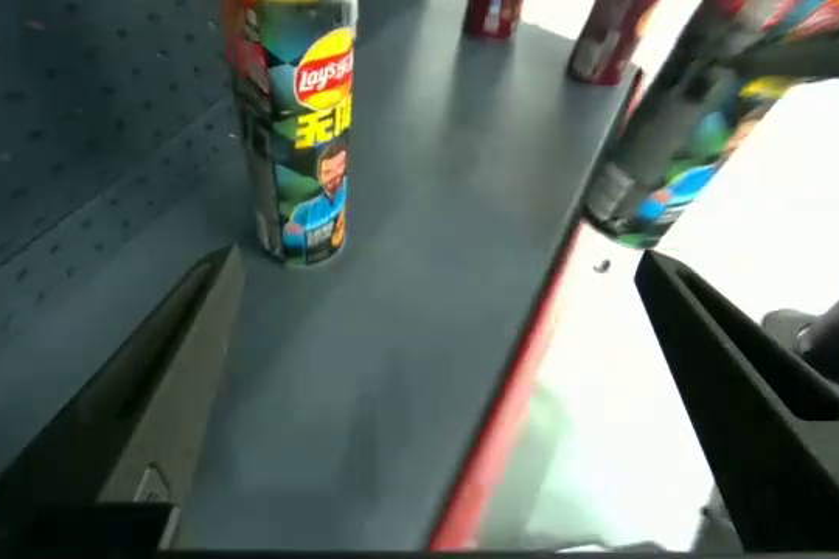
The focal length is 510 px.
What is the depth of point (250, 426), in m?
0.311
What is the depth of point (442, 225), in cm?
41.7
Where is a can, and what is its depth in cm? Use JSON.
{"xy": [289, 36], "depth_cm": 22.7}
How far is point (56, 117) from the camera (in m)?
0.282
